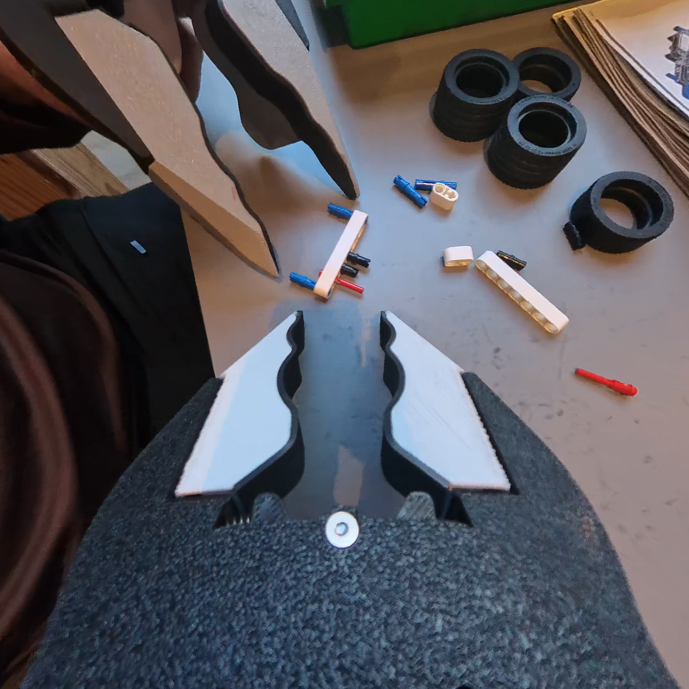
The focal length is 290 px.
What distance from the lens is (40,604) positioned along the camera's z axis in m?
0.17

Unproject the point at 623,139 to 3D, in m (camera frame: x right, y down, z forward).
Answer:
(0.171, -0.126, 0.177)

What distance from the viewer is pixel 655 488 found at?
5.26 inches

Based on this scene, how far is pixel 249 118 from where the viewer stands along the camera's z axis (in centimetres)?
16.4

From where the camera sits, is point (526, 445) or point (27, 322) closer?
point (526, 445)

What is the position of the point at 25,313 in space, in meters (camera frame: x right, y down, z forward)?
(-0.207, -0.020, 0.188)

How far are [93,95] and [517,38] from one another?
26.0 centimetres

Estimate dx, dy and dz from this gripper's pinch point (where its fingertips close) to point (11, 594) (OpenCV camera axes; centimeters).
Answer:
(-17.7, 14.7, 0.1)

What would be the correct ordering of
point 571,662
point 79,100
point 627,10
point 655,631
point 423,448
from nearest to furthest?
point 571,662 → point 423,448 → point 79,100 → point 655,631 → point 627,10

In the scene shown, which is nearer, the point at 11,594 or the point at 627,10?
the point at 11,594

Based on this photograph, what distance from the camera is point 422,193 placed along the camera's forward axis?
17.3cm

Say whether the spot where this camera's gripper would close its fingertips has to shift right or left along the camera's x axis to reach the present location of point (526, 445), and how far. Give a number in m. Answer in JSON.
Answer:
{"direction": "right", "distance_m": 0.046}

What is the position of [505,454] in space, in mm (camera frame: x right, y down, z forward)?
(39, 26, 70)

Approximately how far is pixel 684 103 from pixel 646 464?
0.648 ft

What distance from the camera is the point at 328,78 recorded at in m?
0.20

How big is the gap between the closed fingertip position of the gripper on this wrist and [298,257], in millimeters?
47

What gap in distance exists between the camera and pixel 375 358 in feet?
0.50

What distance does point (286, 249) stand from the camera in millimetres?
168

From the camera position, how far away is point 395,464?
0.07 m

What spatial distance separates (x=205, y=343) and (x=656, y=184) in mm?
334

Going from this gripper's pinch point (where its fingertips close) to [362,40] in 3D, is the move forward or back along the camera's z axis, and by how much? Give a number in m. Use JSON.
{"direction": "forward", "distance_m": 0.043}

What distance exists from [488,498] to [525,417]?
0.10 meters

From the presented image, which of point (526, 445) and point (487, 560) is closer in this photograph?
point (487, 560)

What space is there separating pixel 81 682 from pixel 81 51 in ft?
0.50

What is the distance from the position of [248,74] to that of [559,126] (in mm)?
166

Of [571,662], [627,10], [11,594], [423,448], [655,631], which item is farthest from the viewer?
[627,10]

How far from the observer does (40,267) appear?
243 mm
